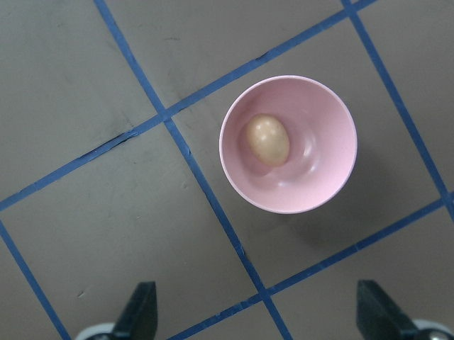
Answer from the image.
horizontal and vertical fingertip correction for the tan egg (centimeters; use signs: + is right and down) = (3, -8)
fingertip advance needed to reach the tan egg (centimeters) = 19
